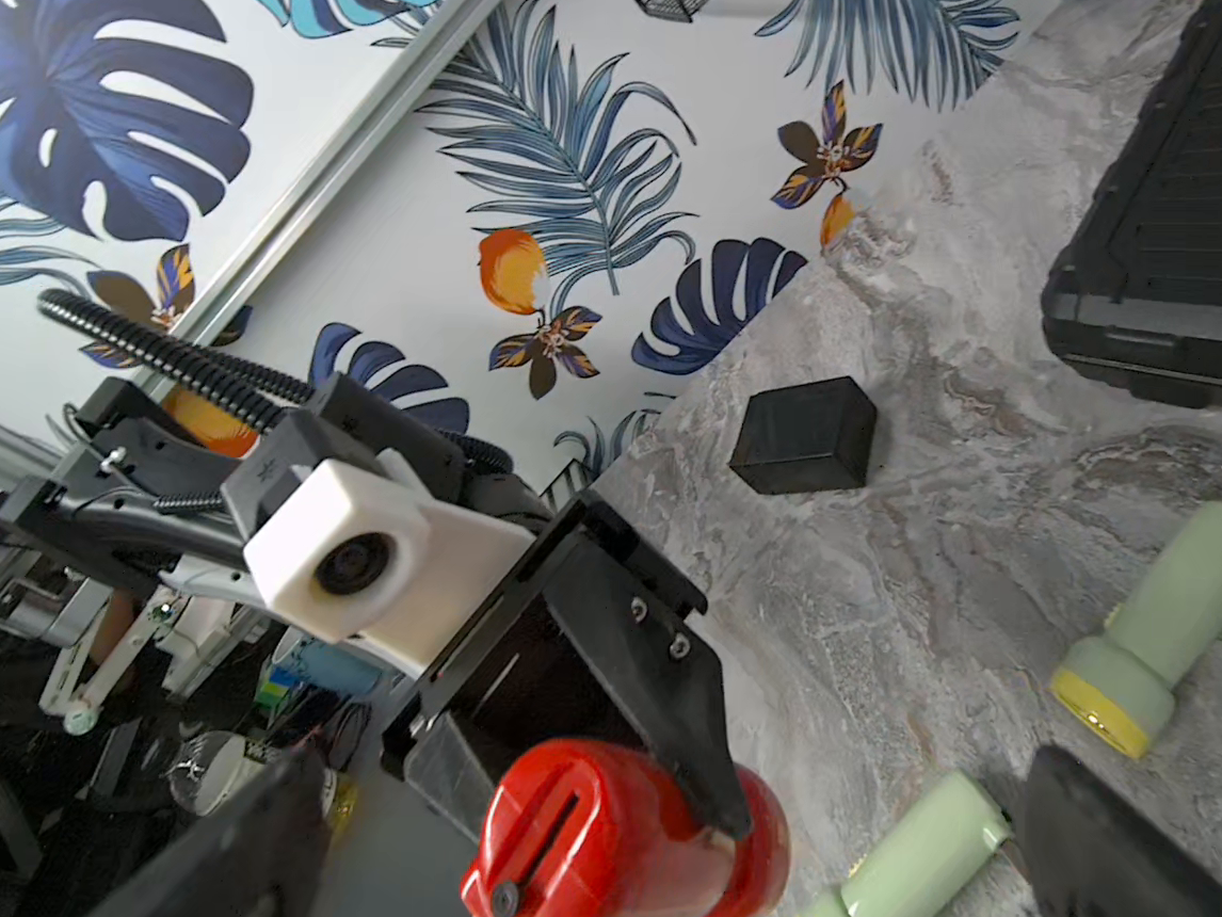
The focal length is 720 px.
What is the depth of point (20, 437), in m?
0.67
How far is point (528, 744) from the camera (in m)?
0.21
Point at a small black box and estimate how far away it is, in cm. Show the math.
Pixel: (804, 439)
Opposite edges: (737, 440), (874, 430)
Span in the image = sqrt((874 - 737)^2 + (440 - 430)^2) = 137 px
Physical span: about 11.3 cm
Distance from the camera = focal length * physical span / span in the image = 720 * 11.3 / 137 = 59.4 cm
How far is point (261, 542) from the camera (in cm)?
18.2
